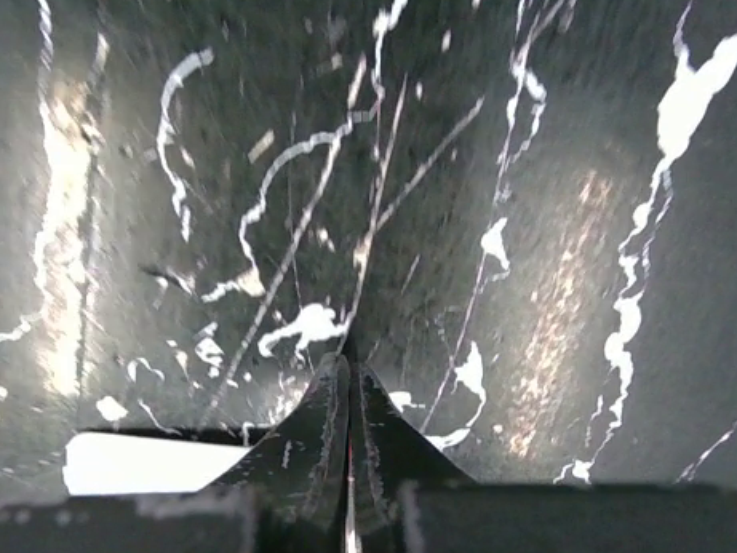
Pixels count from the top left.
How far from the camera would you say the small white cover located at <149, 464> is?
16.0 centimeters.
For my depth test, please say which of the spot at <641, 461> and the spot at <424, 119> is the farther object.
The spot at <641, 461>.
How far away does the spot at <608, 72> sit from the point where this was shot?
13.7 centimeters.
